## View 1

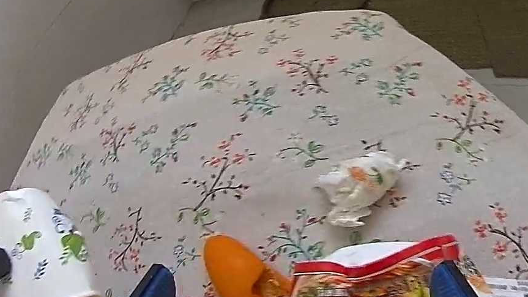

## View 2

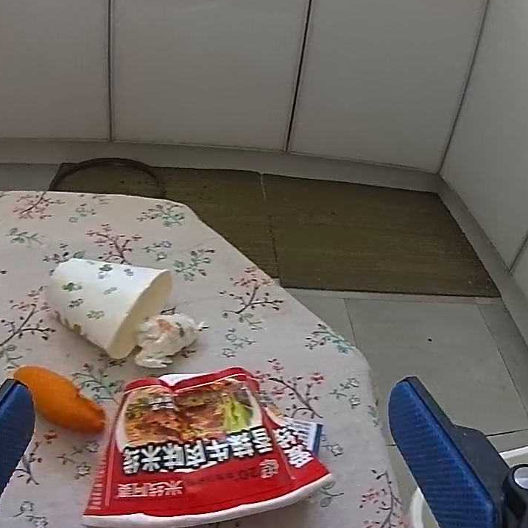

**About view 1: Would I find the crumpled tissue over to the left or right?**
right

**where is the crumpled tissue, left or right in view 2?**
left

